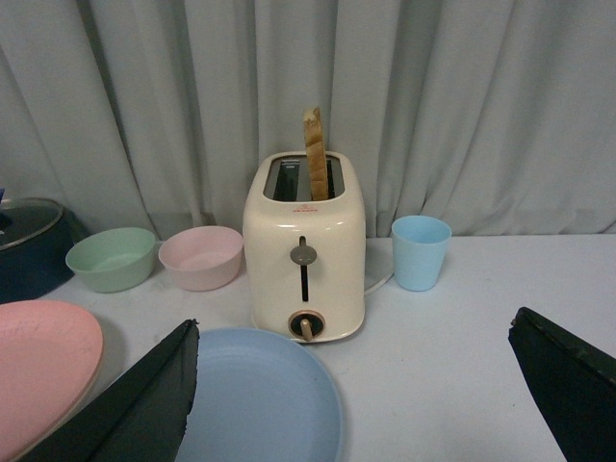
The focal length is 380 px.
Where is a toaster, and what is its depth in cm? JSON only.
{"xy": [304, 244], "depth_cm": 36.4}
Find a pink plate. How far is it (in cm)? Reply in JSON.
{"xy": [50, 339], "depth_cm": 44.3}
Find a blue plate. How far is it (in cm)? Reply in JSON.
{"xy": [266, 404], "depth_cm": 37.1}
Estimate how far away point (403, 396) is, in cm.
38.2
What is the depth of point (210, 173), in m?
0.546
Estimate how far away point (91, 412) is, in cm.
7.1
